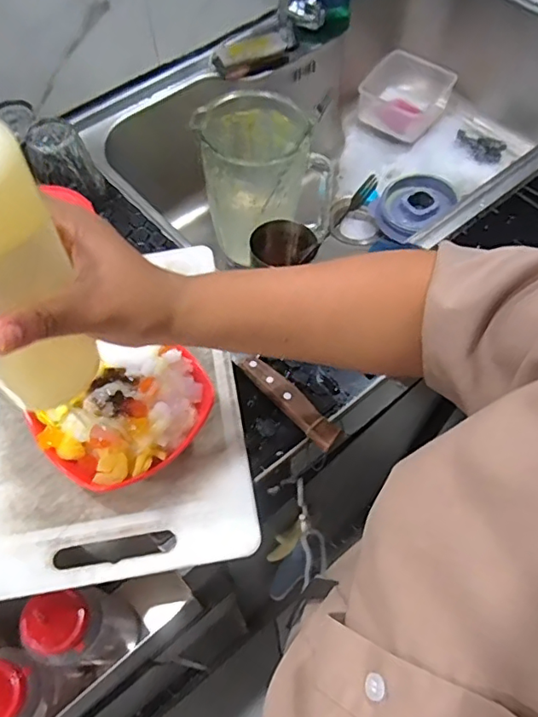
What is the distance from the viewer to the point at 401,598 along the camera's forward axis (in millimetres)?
256

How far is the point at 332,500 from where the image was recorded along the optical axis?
3.929ft

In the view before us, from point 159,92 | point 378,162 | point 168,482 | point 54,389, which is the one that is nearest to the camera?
point 54,389

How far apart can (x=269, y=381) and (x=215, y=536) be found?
0.157 m

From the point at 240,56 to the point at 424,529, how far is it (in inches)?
29.67

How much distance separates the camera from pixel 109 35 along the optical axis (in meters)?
0.748

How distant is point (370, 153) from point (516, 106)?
0.296m

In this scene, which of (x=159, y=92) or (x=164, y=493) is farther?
(x=159, y=92)

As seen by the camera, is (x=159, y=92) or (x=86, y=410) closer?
(x=86, y=410)

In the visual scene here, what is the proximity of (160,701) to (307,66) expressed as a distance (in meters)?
1.261

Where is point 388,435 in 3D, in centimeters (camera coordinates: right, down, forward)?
(24.1, 16.5, 109.8)

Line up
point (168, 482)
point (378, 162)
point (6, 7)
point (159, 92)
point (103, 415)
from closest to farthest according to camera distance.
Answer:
point (103, 415) → point (168, 482) → point (6, 7) → point (159, 92) → point (378, 162)

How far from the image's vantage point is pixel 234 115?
77.4 centimetres

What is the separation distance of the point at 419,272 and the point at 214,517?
26.3 centimetres

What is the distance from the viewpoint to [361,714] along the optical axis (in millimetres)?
229

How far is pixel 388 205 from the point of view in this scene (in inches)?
36.63

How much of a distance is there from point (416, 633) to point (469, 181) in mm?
905

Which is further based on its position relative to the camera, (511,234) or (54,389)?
(511,234)

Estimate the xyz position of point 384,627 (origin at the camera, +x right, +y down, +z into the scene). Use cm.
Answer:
(5.6, 13.2, 25.4)

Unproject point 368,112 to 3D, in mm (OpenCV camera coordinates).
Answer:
(181, -440, 1041)

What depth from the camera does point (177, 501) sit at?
467 millimetres

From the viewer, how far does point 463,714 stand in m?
0.198

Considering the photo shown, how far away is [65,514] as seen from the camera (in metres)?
0.463
